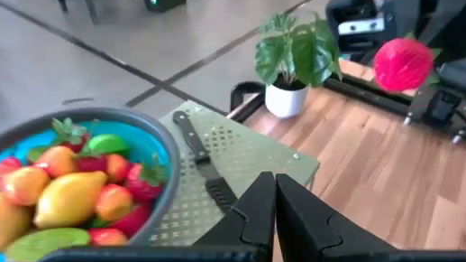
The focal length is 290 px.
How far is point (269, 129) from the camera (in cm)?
66.3
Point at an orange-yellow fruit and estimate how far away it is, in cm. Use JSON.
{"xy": [25, 182], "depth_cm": 23.8}
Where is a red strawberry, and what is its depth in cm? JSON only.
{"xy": [404, 57], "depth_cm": 16.8}
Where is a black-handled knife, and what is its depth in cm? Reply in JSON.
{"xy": [222, 194], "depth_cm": 34.0}
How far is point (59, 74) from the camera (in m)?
2.46
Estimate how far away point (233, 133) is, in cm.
42.5
